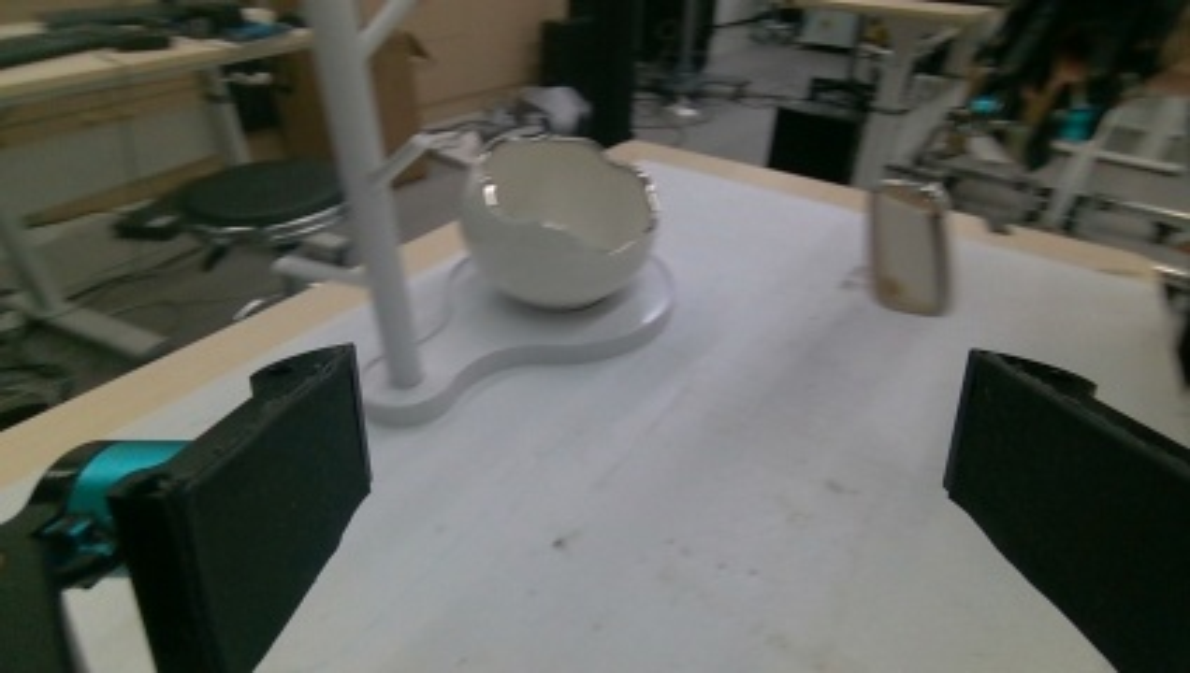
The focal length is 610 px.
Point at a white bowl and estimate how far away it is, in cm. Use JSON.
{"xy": [559, 203], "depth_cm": 46.0}
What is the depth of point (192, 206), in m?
1.035
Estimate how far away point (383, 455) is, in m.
0.326
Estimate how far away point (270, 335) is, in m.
0.441
